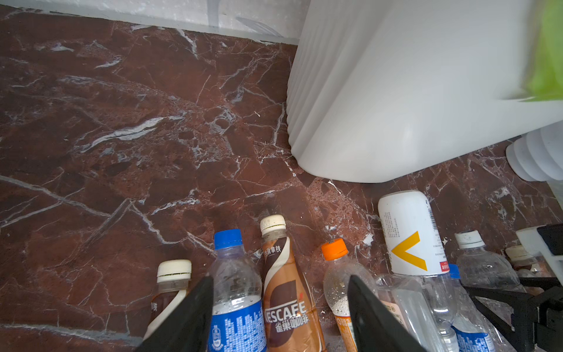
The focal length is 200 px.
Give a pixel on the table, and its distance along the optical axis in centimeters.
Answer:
[122, 152], 25.4 centimeters

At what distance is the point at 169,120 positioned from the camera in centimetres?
28.4

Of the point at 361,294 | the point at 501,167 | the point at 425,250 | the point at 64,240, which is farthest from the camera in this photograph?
the point at 501,167

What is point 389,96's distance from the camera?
141mm

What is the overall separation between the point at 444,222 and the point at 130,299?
1.596 feet

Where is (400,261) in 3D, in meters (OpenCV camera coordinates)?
(0.163, 0.109, 0.268)

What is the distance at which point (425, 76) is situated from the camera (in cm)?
12.1

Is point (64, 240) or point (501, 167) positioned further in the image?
point (501, 167)

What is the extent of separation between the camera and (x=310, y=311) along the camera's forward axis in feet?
0.687

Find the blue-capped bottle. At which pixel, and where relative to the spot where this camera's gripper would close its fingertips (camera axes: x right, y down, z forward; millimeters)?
[236, 292], offset (-43, 57, 100)

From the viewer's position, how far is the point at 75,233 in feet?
0.709

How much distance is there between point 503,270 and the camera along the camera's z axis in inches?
11.23

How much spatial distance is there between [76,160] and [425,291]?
454 millimetres

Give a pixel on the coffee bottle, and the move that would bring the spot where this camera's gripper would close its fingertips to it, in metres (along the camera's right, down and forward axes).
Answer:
(286, 298), offset (0.007, 0.068, 0.110)

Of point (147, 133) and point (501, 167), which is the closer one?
point (147, 133)

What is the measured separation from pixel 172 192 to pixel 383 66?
0.842ft

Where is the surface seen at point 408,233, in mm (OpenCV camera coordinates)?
(172, 73, 264)

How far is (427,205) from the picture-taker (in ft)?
0.893

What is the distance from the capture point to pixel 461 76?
0.116m

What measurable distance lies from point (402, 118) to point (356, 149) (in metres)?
0.059
